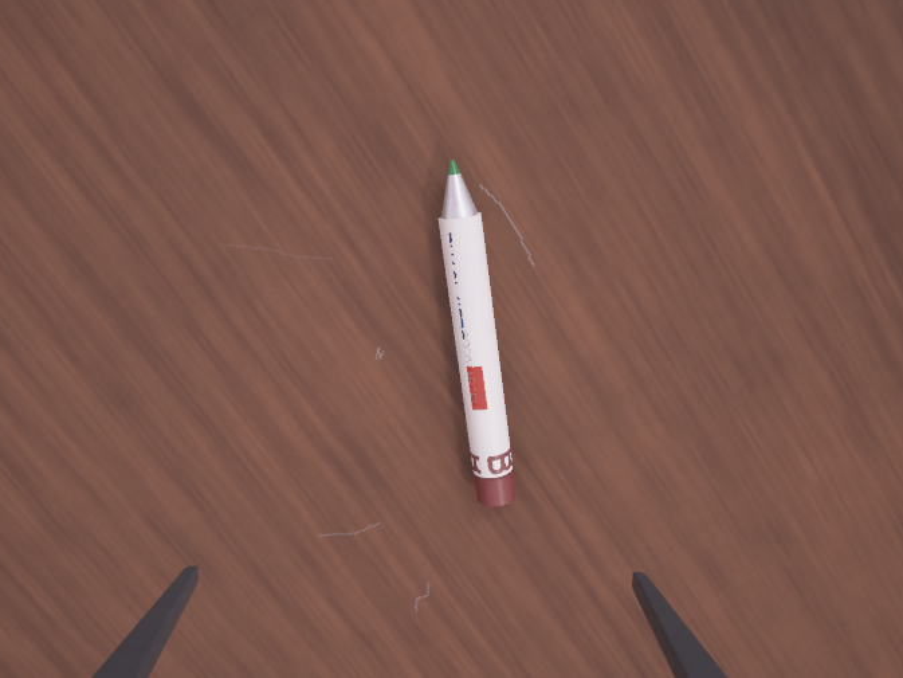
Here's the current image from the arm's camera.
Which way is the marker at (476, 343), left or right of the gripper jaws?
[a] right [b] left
a
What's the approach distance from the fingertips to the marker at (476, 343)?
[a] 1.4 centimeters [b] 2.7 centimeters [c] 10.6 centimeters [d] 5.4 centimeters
c
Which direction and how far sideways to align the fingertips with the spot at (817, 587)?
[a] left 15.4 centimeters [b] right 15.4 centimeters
b
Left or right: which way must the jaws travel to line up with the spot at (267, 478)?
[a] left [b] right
a
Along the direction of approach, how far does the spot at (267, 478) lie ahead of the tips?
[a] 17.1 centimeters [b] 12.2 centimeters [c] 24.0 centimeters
b
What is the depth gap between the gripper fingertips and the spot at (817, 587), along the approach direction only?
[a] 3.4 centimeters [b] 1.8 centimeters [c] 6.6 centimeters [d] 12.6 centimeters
d
